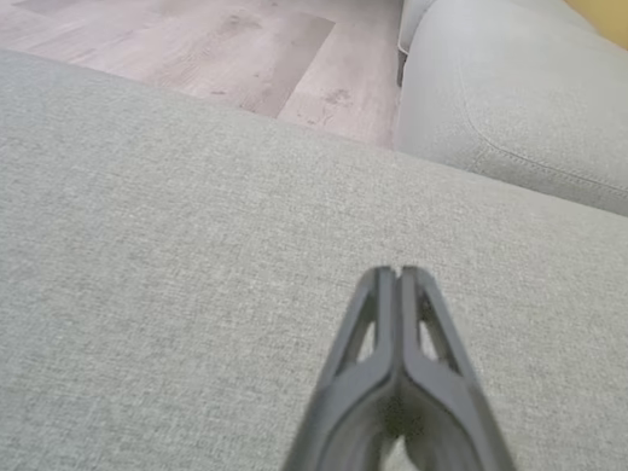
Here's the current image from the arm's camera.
(1) What's the depth to the point at x=222, y=68? In centimetres, please. A rough figure will do. Return JSON.
Solution: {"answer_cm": 156}
(2) Find the distance between the point at x=507, y=137 and the point at x=135, y=210. In centimetres, please. A rough figure will do. Return JSON.
Solution: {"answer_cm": 47}
(3) how far away is the point at x=568, y=35 from the camera in this shot
In centimetres, please. A rough figure will do. Return JSON.
Solution: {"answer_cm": 121}
